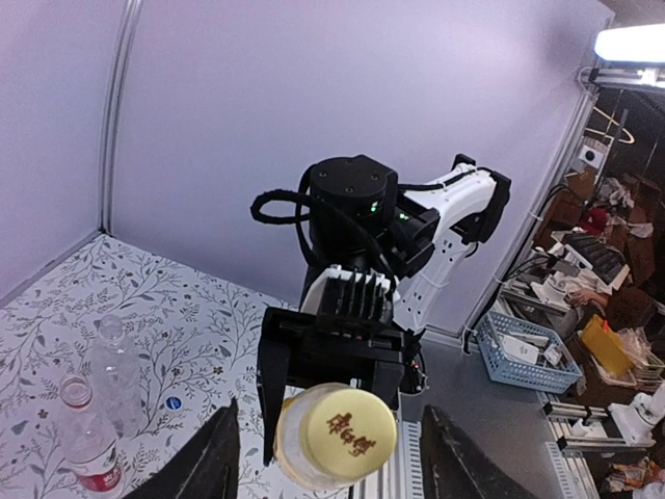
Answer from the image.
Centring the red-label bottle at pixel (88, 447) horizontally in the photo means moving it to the right.
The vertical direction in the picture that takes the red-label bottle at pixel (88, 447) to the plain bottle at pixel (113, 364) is up.
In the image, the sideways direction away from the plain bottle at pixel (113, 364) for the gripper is right.
